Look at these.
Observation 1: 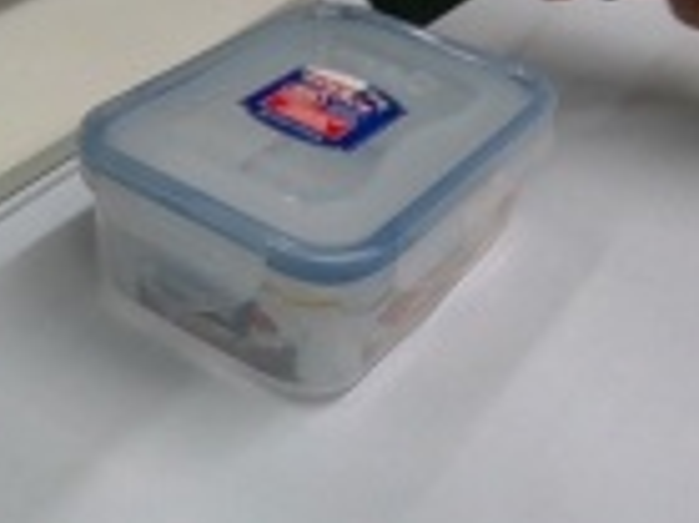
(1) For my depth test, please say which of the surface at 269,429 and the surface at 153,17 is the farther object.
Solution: surface at 153,17
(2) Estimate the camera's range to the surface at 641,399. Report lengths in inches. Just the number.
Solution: 11.6
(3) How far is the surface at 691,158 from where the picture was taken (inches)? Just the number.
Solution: 15.6
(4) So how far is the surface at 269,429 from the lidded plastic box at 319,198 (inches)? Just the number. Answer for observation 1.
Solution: 2.3
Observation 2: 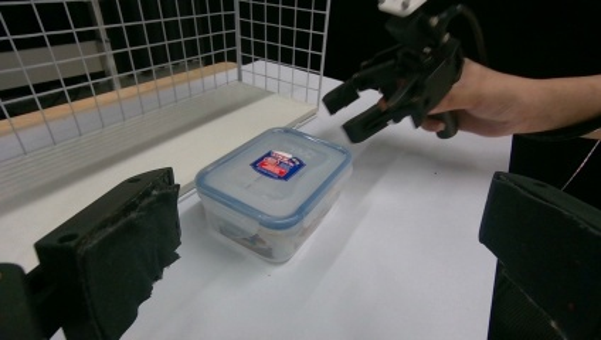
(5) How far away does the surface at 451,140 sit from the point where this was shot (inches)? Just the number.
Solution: 16.9
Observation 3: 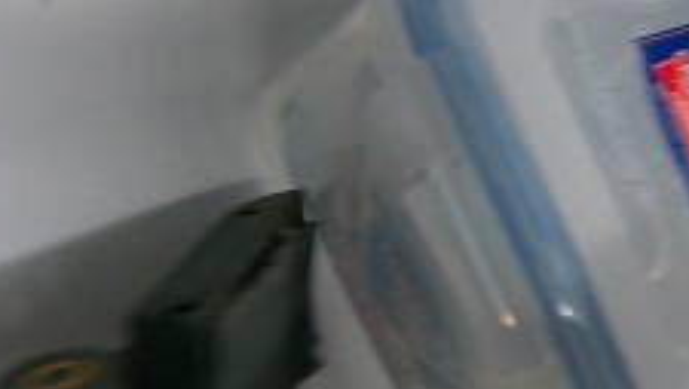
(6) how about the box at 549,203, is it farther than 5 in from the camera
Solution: No
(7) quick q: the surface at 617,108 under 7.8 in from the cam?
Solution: Yes
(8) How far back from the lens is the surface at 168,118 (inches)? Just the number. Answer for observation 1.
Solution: 11.2
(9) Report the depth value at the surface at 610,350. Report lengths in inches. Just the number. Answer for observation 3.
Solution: 3.1
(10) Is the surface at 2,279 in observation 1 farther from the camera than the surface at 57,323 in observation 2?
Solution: Yes
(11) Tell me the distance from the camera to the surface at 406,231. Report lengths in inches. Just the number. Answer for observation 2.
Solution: 10.8
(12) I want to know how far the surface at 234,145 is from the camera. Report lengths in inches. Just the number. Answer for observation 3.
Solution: 4.6
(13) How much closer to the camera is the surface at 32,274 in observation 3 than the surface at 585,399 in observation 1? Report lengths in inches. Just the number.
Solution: 7.8
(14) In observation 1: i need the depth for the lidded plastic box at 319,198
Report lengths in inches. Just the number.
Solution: 10.3
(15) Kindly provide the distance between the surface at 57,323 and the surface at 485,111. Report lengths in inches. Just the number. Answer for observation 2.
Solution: 13.5
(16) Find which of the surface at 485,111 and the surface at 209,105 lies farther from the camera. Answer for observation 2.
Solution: surface at 209,105
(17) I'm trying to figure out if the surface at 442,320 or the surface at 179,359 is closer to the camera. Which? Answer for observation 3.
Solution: surface at 179,359
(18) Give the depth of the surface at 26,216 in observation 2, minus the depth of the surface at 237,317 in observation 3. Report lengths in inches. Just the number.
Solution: 6.6
